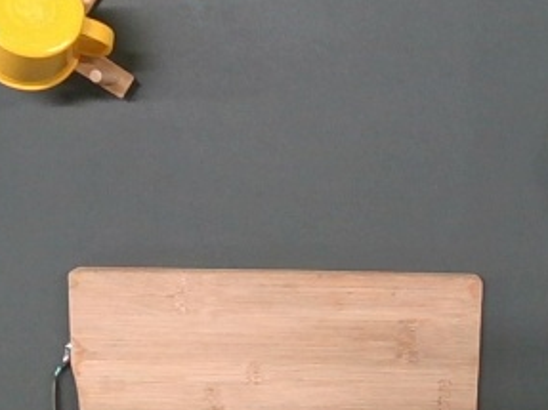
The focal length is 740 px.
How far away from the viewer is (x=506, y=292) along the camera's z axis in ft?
1.922

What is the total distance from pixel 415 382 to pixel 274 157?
213mm

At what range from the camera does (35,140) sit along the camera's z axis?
604mm

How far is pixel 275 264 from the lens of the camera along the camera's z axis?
0.598 m

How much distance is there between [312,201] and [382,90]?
103 millimetres

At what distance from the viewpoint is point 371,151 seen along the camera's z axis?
0.584 meters

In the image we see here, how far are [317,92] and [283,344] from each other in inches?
7.95

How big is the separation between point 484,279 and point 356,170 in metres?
0.135

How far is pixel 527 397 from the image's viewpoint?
59.2 centimetres

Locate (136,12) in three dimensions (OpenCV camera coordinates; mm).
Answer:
(-107, -150, 588)

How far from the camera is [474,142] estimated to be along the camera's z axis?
577 millimetres

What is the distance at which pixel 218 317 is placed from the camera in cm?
59.5

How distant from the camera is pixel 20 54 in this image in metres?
0.482

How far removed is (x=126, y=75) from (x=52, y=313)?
20.6 cm

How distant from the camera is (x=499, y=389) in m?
0.594

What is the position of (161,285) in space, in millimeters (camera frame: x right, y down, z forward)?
(-90, 65, 597)

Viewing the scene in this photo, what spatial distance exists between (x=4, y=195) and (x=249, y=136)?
0.206 metres

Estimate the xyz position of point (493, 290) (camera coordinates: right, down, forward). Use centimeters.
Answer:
(17.7, 6.9, 58.6)
